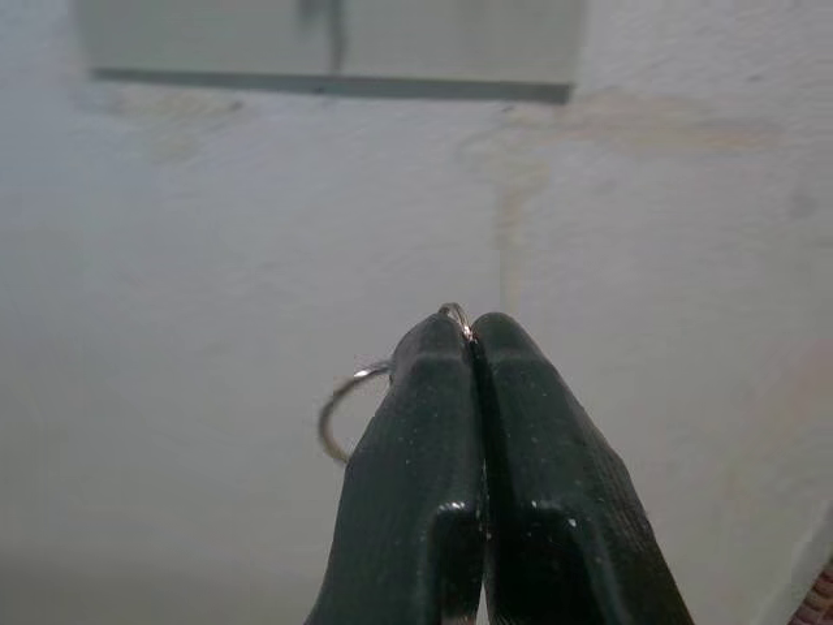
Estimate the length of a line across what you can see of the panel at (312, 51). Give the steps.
True span ≈ 29.3 cm
Opposite edges: (83, 51), (577, 51)
Apparent span = 577 - 83 = 494 px
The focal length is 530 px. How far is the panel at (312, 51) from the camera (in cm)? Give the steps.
Distance = focal length · true span / apparent span = 530 · 29.3 / 494 = 31.4 cm
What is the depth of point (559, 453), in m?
0.061
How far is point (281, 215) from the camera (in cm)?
36.3
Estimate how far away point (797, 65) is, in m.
0.287
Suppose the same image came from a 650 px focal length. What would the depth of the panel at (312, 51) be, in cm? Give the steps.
Distance = focal length · true span / apparent span = 650 · 29.3 / 494 = 38.6 cm
